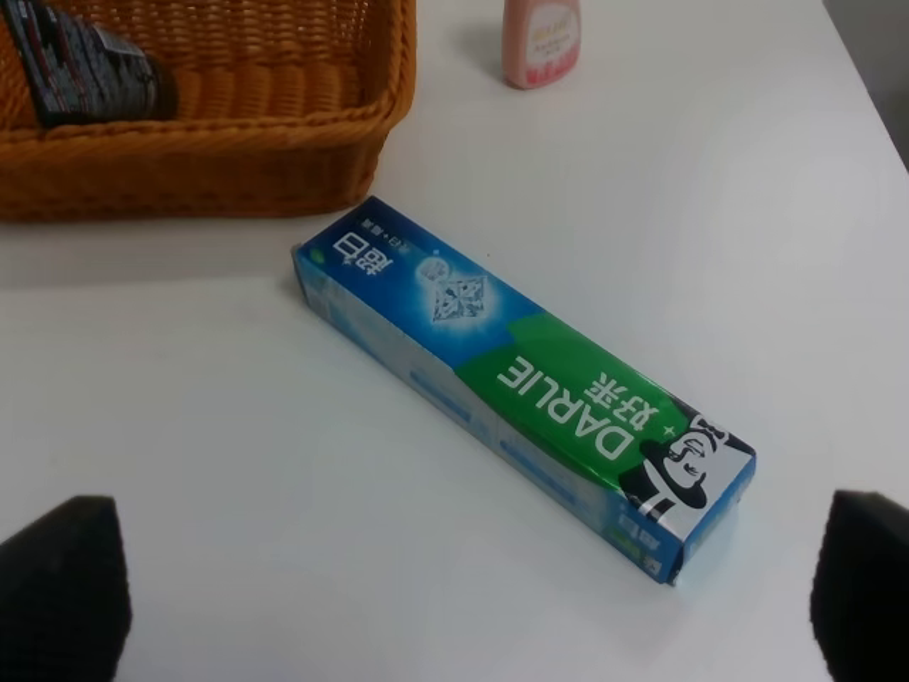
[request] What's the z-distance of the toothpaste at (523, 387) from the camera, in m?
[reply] 0.384 m
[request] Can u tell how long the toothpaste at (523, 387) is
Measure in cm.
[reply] 23.6 cm
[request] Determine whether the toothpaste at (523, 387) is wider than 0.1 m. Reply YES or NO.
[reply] NO
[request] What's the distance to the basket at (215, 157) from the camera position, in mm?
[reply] 443 mm
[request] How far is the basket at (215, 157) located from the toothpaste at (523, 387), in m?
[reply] 0.200 m
